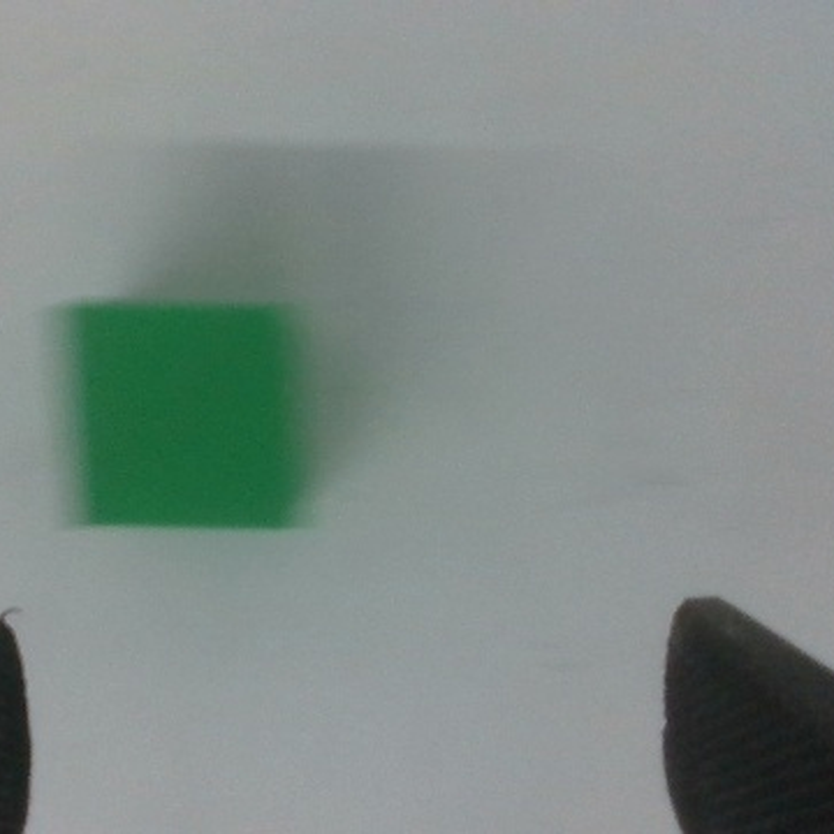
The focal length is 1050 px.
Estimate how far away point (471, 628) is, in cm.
28.0
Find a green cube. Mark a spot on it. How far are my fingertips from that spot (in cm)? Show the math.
Where the fingertips would meet: pixel (346, 691), depth ≈ 11.9 cm
Green cube: pixel (186, 418), depth ≈ 22.6 cm
Forward = object depth - fingertip depth = 22.6 - 11.9 = 10.7 cm
Right of the fingertips ≈ -3.1 cm
Down from the fingertips ≈ -3.1 cm
Distance = sqrt(forward^2 + right^2 + down^2) = sqrt(10.7^2 + (-3.1)^2 + (-3.1)^2) = 11.6 cm
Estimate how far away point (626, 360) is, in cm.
27.6
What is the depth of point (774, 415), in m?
0.277
